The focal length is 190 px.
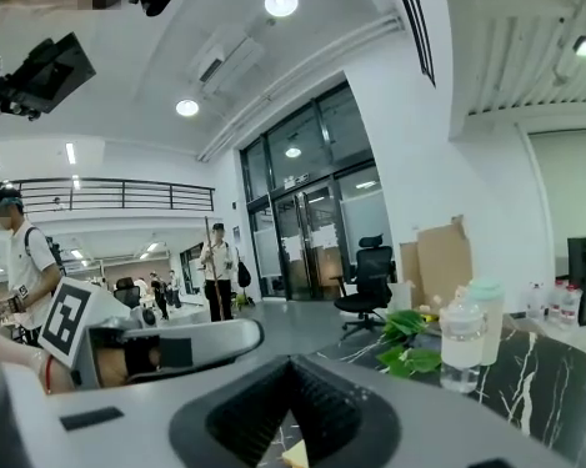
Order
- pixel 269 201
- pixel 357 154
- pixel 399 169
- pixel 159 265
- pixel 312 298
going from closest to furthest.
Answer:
pixel 399 169, pixel 357 154, pixel 312 298, pixel 269 201, pixel 159 265

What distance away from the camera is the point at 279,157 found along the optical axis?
4.629 meters

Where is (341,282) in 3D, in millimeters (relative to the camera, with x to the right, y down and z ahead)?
(619, 604, 2286)

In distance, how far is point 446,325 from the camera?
0.257 metres

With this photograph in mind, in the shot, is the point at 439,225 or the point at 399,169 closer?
the point at 439,225

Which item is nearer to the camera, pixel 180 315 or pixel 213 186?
pixel 180 315

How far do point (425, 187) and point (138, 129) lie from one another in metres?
6.235

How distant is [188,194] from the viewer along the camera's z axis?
4.836m

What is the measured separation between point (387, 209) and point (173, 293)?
18.200 ft

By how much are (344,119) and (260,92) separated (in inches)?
76.80

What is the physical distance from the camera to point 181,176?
480.3 centimetres

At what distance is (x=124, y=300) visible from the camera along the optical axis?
2.302 m

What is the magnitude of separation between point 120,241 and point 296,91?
18.207 feet

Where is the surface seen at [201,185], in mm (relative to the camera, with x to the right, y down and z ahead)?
(-2627, -1473, 5192)

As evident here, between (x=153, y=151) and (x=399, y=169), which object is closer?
(x=399, y=169)

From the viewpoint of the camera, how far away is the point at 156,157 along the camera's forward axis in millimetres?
4362

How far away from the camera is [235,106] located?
4.341 meters

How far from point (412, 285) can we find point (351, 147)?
2.694 meters

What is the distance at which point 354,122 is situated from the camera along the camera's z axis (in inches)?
136.40

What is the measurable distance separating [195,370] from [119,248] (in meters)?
6.343

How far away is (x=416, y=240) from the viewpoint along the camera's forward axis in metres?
2.588

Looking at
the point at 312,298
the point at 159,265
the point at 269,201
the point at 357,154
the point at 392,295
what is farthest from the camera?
the point at 159,265

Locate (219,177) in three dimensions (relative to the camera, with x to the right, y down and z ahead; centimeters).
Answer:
(-211.9, -167.6, 528.3)
